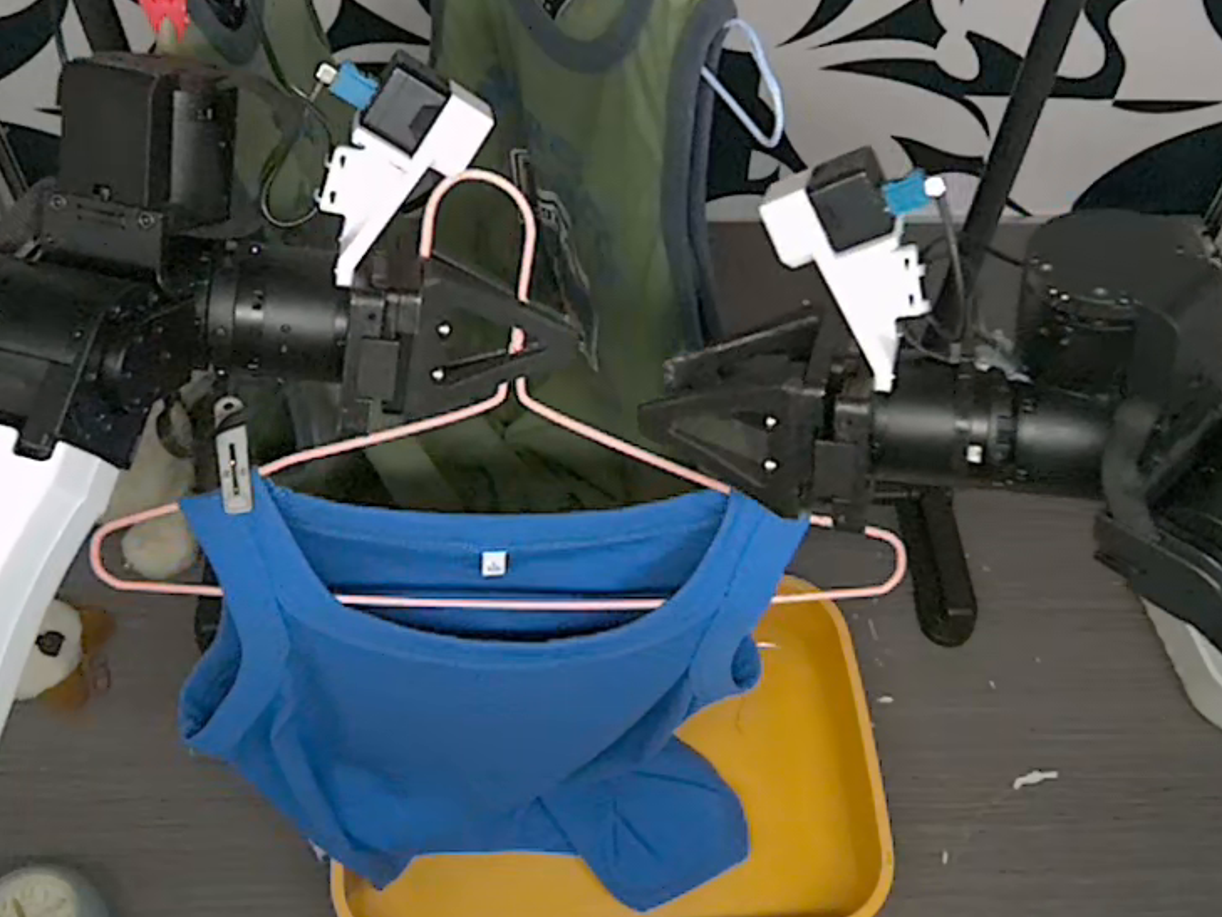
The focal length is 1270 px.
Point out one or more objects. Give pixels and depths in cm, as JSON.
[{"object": "blue wire hanger", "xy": [743, 71], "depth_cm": 115.8}]
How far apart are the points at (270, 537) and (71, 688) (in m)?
0.430
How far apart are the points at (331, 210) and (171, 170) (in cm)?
6.6
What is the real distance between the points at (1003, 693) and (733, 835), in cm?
23.9
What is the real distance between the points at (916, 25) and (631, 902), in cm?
74.9
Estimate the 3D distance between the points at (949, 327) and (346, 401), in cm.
59.8
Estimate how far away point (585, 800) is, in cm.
84.7
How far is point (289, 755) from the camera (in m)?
0.717
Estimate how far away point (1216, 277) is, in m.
0.442
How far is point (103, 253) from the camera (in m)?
0.490
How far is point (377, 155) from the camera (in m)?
0.507
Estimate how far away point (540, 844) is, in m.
0.850
